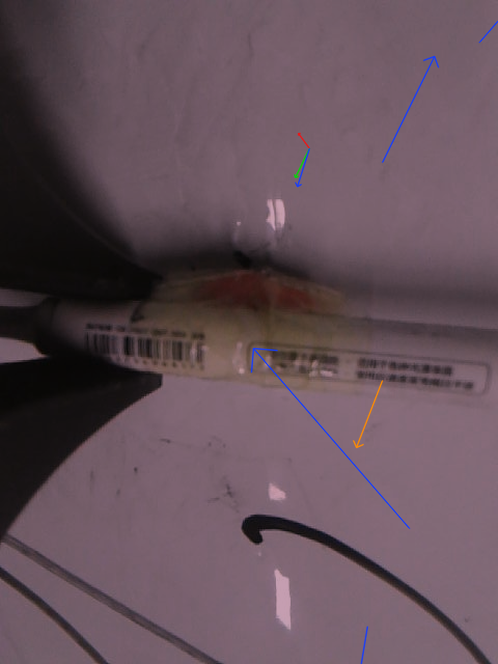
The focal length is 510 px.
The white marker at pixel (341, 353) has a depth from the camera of 8.8cm.
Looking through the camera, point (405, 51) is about 9.7cm away.
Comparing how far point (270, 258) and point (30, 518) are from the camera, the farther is point (30, 518).
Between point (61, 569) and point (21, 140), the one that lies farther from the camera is point (61, 569).
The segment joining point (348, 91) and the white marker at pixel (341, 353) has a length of 5.2cm.
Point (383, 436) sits 12.2cm from the camera.
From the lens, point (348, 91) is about 10.0cm away.
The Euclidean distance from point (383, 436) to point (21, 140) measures 10.6cm.
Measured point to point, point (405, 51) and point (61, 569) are 15.8cm apart.
